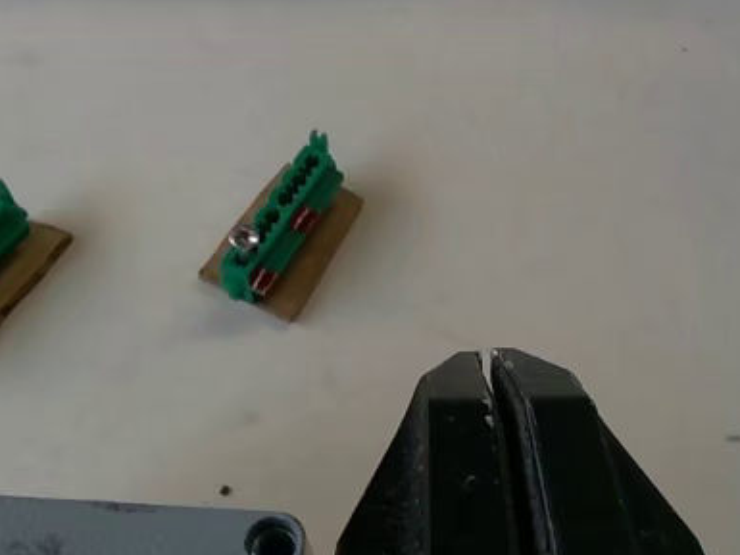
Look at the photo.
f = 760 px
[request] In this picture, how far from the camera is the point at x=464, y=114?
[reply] 23.9 cm
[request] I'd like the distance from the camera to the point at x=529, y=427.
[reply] 7.4 cm
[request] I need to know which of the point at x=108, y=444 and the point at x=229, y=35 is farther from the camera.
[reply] the point at x=229, y=35
